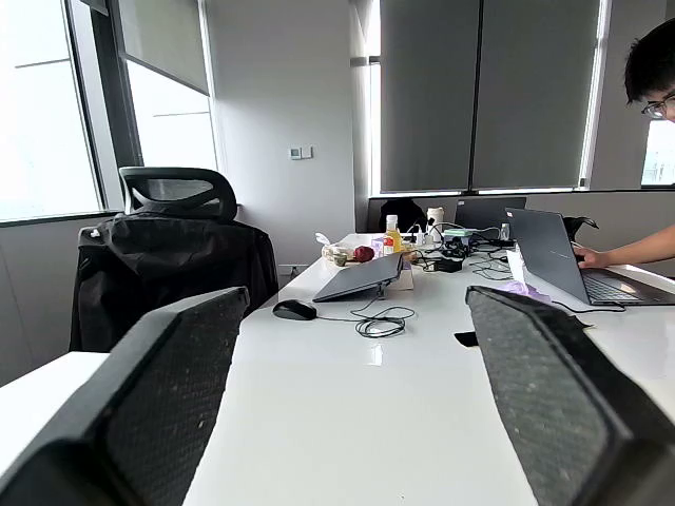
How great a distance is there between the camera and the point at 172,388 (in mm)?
61

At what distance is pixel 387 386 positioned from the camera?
0.470m

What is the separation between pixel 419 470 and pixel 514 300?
12.69 inches

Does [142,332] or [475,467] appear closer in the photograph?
[142,332]

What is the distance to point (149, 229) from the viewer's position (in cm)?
74.6

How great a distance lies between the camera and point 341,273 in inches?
40.88

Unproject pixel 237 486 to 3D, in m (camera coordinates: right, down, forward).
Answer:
(-0.109, 0.210, 0.317)

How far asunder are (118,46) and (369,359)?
6.054ft

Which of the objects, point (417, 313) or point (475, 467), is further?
point (417, 313)

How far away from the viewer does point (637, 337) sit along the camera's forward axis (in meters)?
0.590

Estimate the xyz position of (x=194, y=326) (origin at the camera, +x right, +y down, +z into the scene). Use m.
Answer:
(-0.033, 0.011, 0.070)

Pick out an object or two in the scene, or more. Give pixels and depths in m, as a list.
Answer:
- mouse (294, 311): 0.719 m
- black office chair (173, 227): 0.746 m

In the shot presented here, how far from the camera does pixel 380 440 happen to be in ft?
1.214

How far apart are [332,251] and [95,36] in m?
1.392

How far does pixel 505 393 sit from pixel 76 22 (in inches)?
81.35

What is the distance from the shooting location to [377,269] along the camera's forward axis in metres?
0.908

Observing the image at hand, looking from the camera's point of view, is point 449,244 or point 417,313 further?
point 449,244

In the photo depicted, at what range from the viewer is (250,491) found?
0.311 meters
